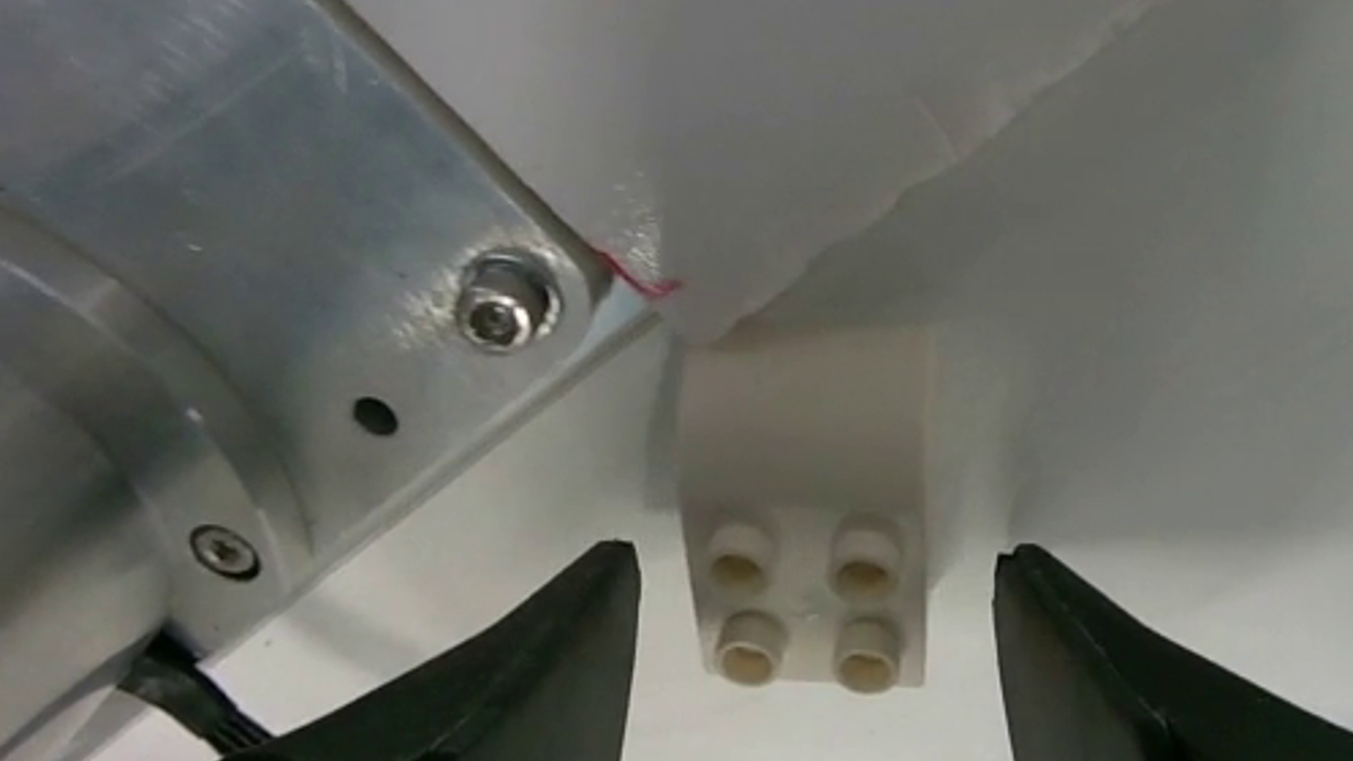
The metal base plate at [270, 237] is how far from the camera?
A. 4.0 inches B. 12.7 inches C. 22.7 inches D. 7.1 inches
A

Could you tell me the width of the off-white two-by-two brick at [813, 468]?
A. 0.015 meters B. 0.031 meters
B

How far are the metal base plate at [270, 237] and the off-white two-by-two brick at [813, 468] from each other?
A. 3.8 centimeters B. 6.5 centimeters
B

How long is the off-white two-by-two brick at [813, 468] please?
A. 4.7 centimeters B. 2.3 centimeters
A

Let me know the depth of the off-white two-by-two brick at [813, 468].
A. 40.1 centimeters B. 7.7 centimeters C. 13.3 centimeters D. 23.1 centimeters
C

